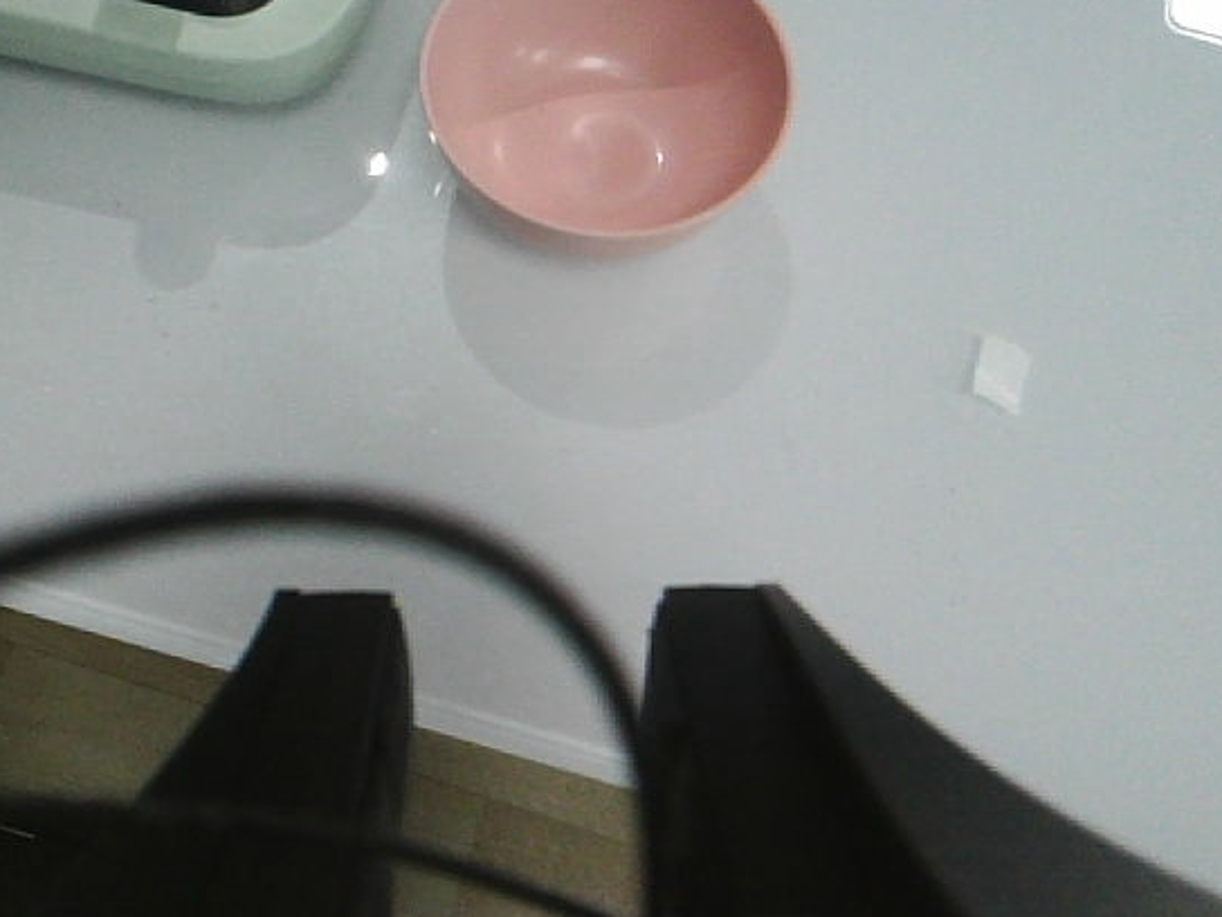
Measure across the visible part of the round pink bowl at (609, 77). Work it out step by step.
Actual span: about 13.3 cm
Edge pixels: (423, 83), (789, 83)
Apparent span = 789 - 423 = 366 px
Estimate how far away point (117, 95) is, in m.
0.45
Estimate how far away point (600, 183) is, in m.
0.44
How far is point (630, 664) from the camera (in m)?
0.37
